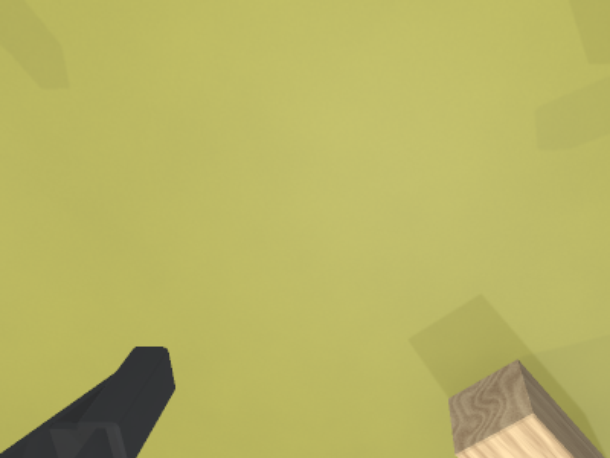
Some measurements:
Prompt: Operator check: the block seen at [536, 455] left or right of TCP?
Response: right

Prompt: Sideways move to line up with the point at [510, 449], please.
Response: 18 mm to the right

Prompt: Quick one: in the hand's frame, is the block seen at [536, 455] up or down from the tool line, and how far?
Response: 47 mm down

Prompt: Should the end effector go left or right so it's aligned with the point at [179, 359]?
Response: left

